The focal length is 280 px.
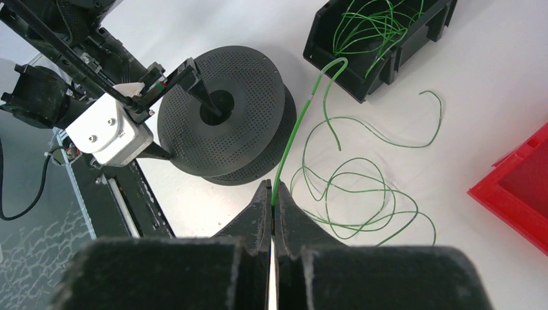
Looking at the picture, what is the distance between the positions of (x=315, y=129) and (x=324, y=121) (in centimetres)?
1.8

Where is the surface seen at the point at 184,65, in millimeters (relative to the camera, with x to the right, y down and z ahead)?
(-87, -85, 262)

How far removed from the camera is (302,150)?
0.400m

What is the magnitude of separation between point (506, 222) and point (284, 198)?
291 mm

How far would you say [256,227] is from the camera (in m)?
0.086

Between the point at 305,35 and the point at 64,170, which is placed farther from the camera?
the point at 64,170

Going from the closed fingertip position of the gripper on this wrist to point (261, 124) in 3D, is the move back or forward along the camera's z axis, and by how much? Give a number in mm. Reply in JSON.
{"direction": "forward", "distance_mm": 206}

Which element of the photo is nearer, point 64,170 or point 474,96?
point 474,96

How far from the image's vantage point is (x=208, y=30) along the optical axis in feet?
1.753

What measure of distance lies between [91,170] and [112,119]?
357 millimetres

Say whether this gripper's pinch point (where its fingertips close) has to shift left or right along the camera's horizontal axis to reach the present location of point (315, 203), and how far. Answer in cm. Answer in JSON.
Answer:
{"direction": "right", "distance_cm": 5.4}

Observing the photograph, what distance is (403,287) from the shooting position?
0.030 metres

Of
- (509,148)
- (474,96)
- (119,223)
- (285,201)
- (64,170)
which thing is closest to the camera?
(285,201)

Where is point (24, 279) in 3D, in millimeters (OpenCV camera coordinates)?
(-436, 216, 479)

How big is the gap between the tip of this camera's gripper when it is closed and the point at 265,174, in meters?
0.256

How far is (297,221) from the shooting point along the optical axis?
3.55 inches

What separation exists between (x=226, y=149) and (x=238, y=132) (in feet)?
0.089

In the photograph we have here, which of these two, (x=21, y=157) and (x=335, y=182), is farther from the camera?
(x=21, y=157)

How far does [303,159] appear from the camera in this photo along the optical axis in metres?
0.395

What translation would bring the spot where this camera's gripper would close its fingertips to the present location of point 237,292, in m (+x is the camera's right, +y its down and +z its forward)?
(-0.003, 0.000, -0.116)

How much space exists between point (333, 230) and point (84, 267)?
34.7 centimetres

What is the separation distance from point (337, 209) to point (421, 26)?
0.241 metres

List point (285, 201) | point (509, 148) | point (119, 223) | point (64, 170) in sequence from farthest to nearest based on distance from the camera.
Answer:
point (64, 170)
point (119, 223)
point (509, 148)
point (285, 201)

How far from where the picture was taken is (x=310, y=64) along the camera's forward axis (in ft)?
1.444

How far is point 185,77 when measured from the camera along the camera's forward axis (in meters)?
0.264

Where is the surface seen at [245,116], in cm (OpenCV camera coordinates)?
(-4.0, -5.1, 36.6)

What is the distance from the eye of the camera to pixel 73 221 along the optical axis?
48.5 cm
